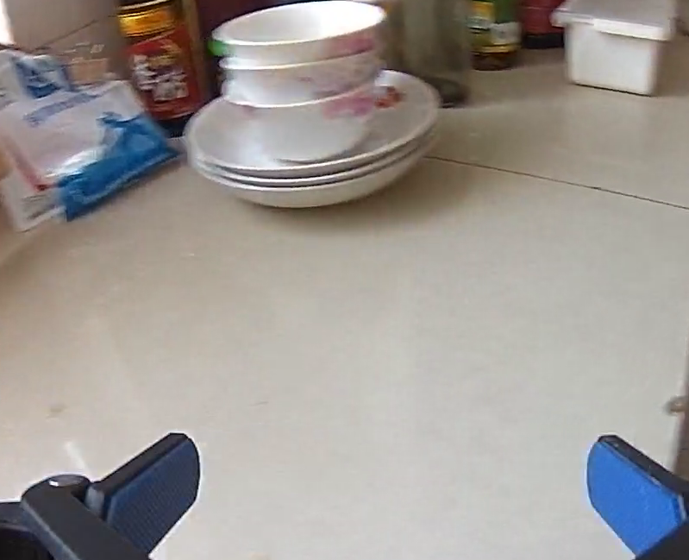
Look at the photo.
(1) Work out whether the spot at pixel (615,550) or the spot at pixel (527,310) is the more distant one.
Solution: the spot at pixel (527,310)
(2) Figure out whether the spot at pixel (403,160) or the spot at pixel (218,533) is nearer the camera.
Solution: the spot at pixel (218,533)
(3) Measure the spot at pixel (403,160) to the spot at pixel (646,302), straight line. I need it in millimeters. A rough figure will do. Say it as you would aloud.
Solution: one hundred seventy-seven millimetres
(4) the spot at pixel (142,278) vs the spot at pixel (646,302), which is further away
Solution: the spot at pixel (142,278)
